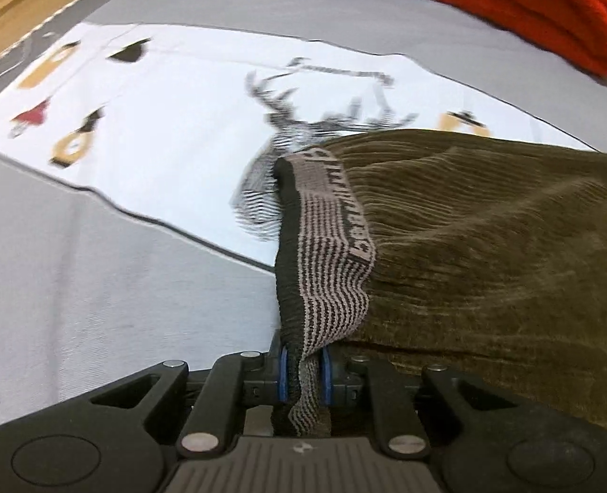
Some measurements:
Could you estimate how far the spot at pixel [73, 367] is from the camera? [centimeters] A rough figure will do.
The depth is 19 cm.
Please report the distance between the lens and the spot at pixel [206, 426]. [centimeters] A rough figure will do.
That's 7 cm.
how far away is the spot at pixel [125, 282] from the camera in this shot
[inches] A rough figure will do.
The spot at pixel [125, 282] sits about 9 in away.
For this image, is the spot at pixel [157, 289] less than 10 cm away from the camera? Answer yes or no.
no
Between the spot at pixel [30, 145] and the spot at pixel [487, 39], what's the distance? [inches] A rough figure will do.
That's roughly 25 in.
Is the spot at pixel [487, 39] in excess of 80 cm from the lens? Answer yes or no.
no
